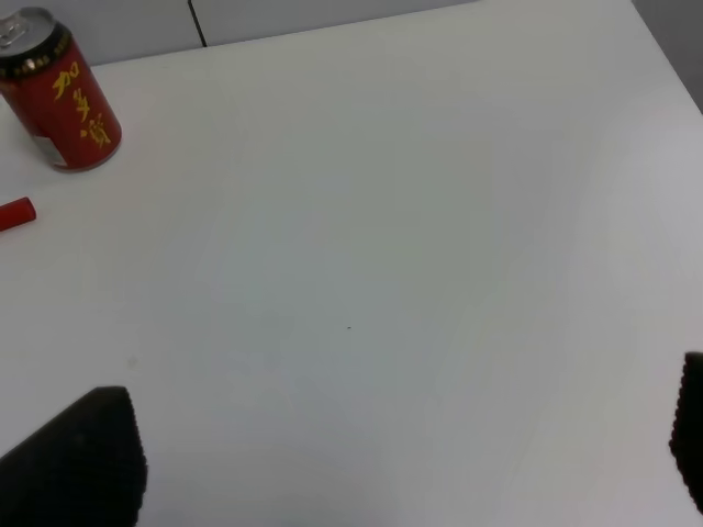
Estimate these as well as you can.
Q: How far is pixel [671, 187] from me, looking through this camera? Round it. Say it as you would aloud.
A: Forty-nine centimetres
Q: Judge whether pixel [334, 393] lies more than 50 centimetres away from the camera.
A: Nope
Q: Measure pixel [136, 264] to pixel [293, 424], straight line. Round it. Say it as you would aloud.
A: Eighteen centimetres
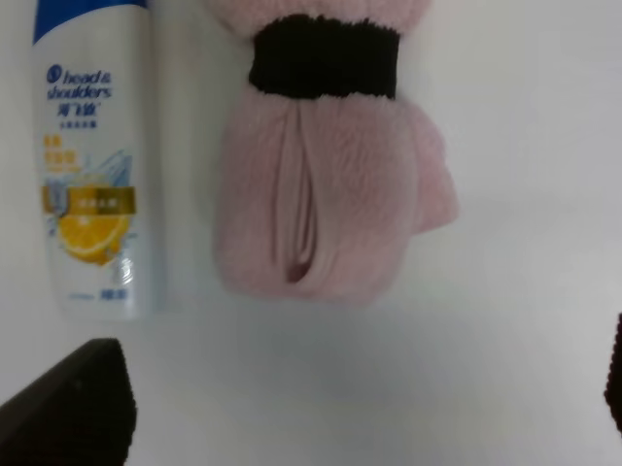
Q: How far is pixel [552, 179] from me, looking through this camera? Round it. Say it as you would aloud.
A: Twenty-nine centimetres
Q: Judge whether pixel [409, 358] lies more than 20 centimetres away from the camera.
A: Yep
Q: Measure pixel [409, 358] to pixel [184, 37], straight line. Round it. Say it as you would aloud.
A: Twenty centimetres
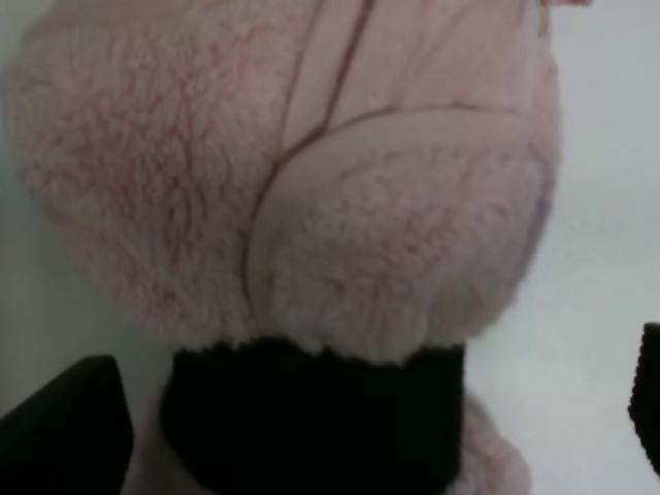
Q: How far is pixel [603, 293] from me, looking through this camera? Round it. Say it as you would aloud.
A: Seventeen centimetres
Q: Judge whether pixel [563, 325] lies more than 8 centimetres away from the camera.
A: Yep
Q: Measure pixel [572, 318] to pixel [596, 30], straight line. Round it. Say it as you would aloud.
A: Eight centimetres
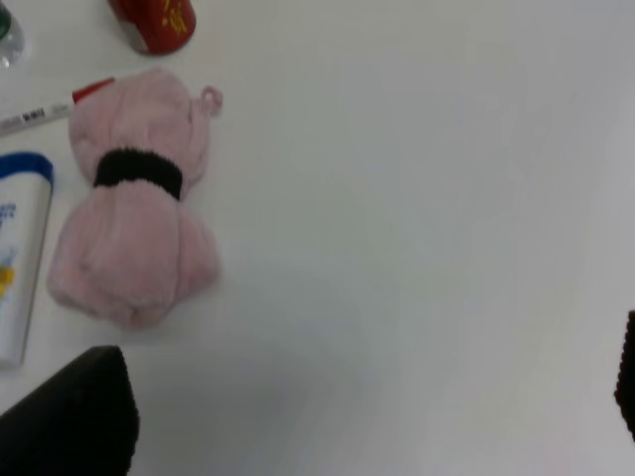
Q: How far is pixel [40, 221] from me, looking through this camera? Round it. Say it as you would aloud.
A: Forty-eight centimetres
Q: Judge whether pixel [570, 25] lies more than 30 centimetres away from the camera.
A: Yep
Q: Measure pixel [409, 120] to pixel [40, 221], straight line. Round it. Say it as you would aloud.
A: Thirty centimetres
